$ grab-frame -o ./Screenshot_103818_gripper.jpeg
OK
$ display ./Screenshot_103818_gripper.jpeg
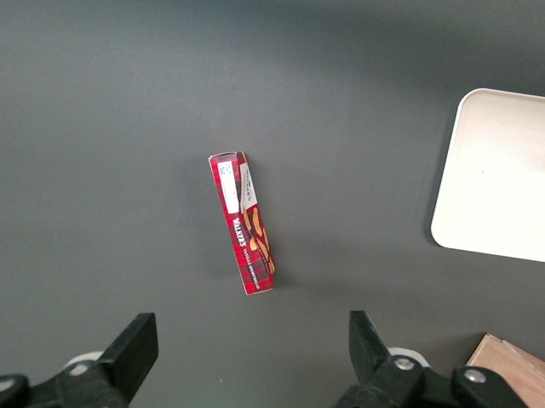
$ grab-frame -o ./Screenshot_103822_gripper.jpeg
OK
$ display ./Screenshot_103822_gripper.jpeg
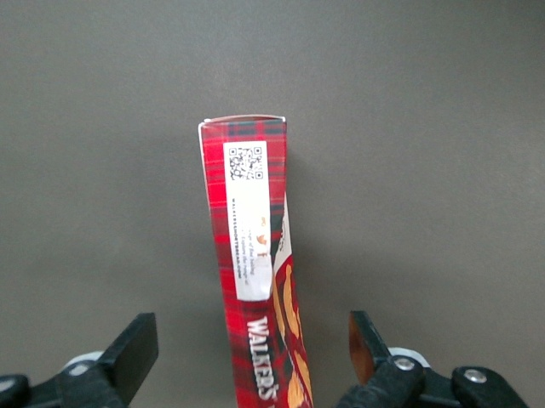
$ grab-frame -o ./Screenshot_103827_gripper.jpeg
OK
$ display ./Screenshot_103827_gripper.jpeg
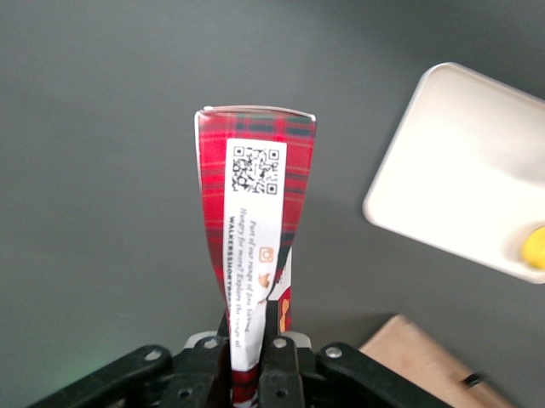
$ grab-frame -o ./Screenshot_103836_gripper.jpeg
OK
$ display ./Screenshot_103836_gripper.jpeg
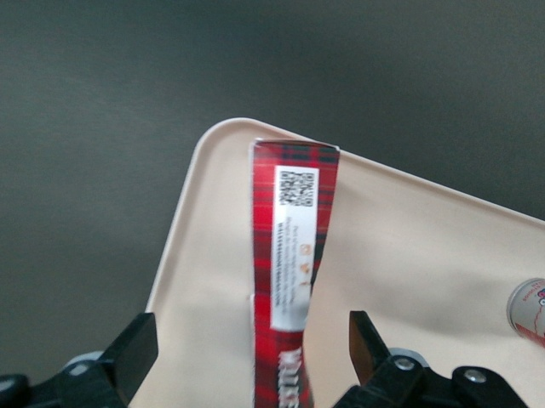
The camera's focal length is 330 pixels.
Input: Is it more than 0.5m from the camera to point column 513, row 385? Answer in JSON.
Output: {"result": false}
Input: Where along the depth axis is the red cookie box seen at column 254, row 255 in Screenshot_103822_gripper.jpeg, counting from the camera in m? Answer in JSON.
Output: {"result_m": 0.151}
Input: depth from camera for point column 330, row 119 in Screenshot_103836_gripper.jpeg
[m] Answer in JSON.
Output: {"result_m": 0.252}
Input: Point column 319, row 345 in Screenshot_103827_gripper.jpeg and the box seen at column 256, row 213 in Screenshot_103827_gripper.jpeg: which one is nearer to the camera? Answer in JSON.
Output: {"result": "box seen at column 256, row 213 in Screenshot_103827_gripper.jpeg"}
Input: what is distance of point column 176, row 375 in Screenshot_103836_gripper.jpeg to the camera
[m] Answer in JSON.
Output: {"result_m": 0.256}
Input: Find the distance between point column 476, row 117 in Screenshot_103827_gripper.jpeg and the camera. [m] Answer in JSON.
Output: {"result_m": 0.508}
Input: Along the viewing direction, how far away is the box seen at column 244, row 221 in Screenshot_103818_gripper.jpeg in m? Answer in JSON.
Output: {"result_m": 0.499}
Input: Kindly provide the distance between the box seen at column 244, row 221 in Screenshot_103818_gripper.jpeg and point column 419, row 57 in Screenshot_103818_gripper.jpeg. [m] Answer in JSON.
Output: {"result_m": 0.384}
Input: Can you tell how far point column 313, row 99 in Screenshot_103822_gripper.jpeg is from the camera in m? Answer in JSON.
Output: {"result_m": 0.248}
